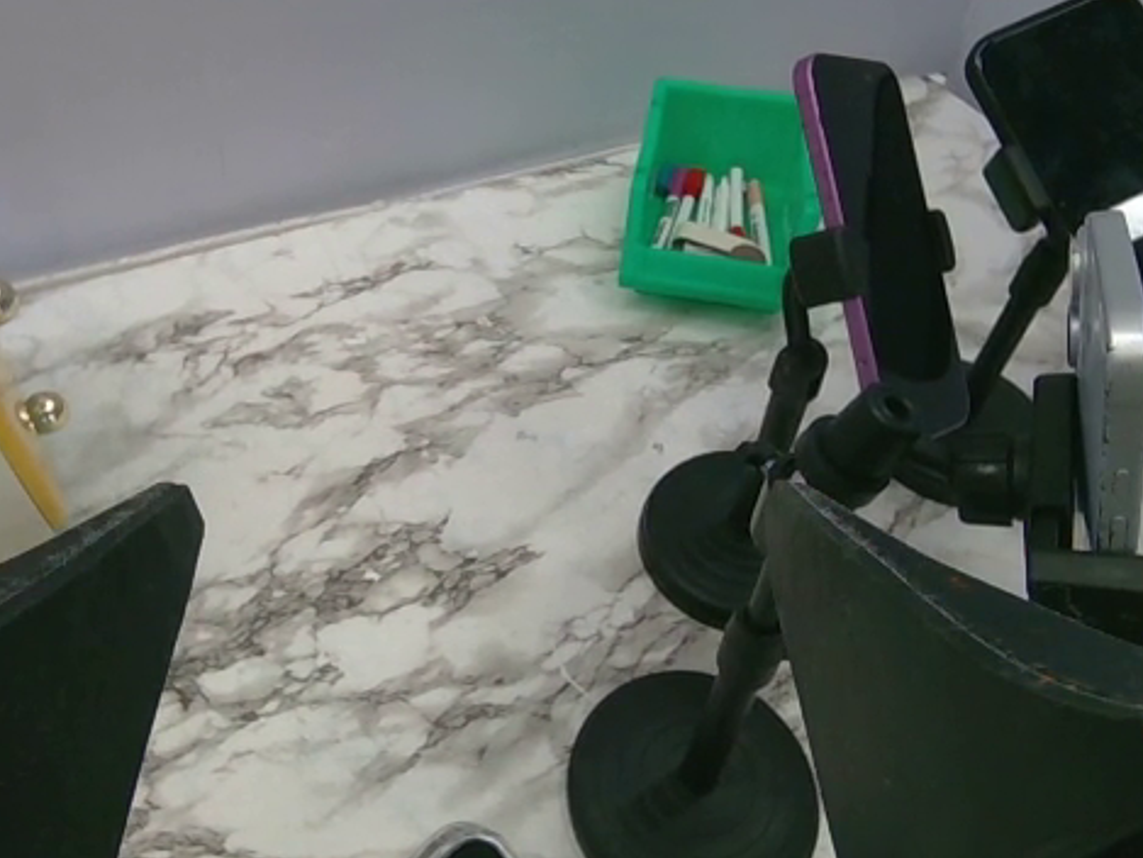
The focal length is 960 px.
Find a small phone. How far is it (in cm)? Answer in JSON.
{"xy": [1110, 310], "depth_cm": 18.6}
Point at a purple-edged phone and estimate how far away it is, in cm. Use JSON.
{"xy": [849, 98], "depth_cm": 34.8}
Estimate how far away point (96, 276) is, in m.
0.667
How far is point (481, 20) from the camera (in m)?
0.675
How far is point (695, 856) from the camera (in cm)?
40.3
